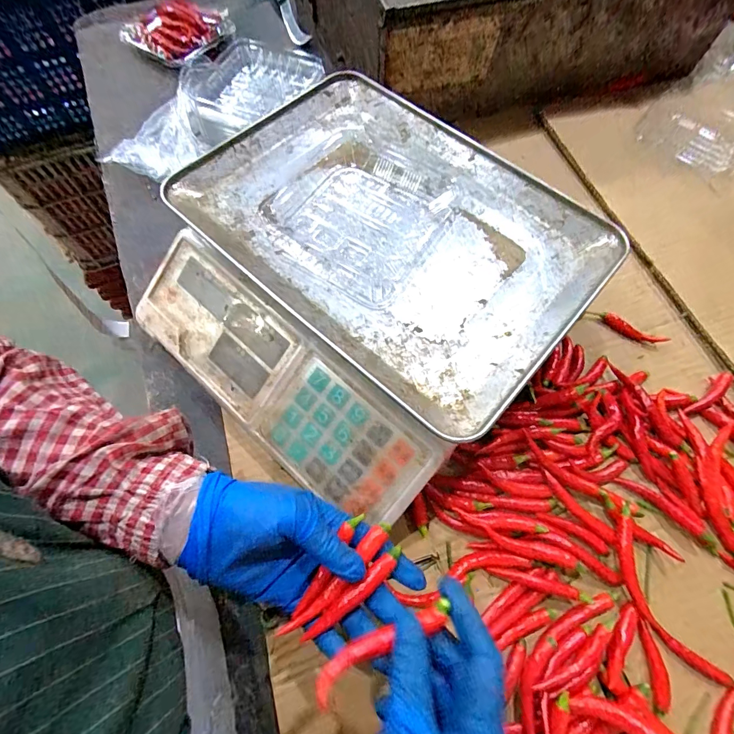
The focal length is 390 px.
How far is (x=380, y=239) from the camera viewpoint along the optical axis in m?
0.32

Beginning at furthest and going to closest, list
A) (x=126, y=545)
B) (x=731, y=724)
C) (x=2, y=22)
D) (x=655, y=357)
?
(x=2, y=22) > (x=655, y=357) > (x=731, y=724) > (x=126, y=545)

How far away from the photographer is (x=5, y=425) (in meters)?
0.22

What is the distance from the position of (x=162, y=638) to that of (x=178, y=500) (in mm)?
81

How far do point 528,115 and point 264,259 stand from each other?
471mm

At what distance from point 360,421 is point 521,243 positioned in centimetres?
20.0

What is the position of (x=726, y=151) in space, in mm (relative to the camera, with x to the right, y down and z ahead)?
(457, -274, 492)

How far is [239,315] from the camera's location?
34.1cm

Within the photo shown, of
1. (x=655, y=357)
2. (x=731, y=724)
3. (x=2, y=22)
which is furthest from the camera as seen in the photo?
(x=2, y=22)

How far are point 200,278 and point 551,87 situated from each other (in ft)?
1.68

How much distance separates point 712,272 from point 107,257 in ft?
4.33

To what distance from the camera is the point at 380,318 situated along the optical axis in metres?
0.29

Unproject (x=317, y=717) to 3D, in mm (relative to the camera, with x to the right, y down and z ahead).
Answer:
(-35, 249, 275)

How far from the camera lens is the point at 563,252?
320mm

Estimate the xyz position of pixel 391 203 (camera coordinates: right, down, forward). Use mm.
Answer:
(22, -145, 342)

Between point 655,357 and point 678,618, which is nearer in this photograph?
point 678,618

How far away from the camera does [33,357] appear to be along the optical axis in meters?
0.25

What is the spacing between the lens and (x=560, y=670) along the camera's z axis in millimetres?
278

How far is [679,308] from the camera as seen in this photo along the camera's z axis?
40.7cm

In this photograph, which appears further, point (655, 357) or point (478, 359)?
point (655, 357)

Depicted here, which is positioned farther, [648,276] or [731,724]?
[648,276]

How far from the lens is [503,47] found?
1.442ft

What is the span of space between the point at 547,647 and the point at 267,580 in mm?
213
